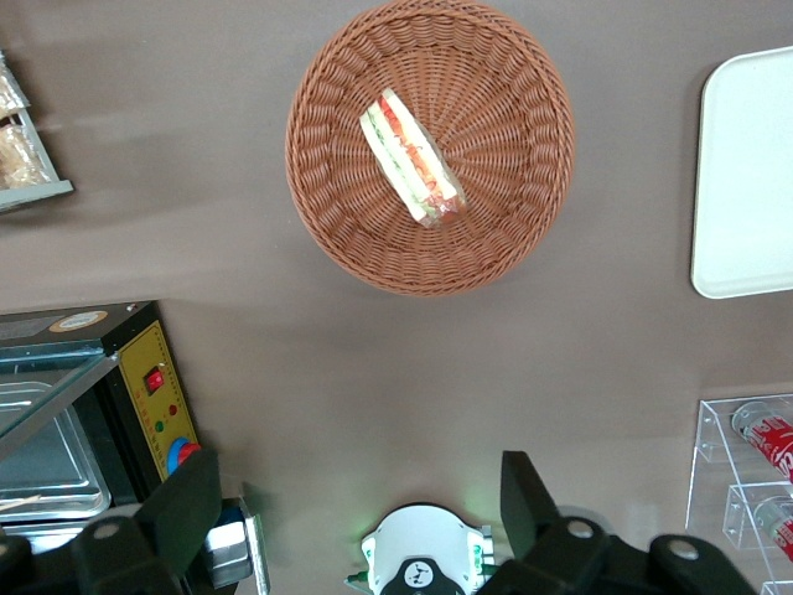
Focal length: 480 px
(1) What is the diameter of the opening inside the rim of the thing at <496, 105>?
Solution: approx. 27.5cm
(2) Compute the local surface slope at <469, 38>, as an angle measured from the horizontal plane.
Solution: approx. 66 deg
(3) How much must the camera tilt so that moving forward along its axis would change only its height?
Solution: approx. 21 deg
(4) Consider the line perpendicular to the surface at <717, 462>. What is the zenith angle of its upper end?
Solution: approx. 1 deg
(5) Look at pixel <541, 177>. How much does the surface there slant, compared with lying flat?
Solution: approx. 63 deg
